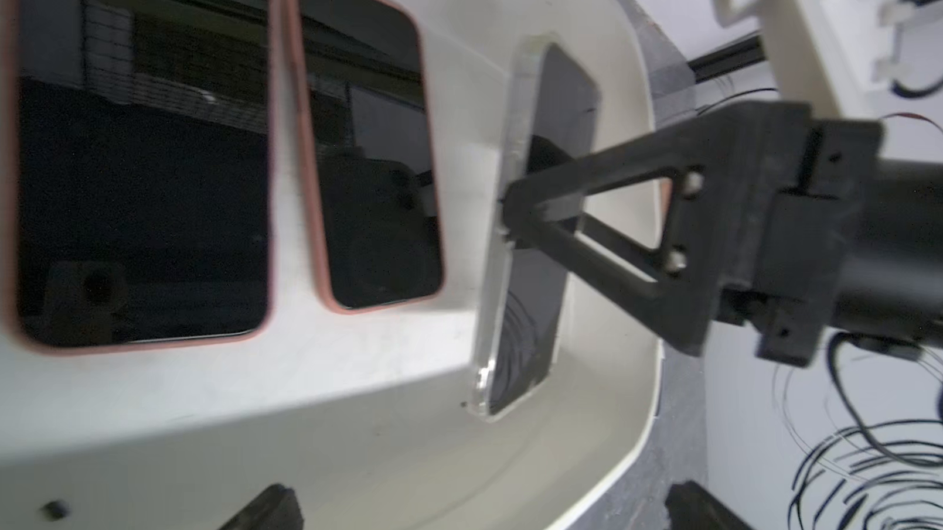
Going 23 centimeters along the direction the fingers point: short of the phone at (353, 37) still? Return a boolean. false
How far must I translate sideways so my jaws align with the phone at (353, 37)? 6.2 centimeters left
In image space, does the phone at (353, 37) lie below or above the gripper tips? above
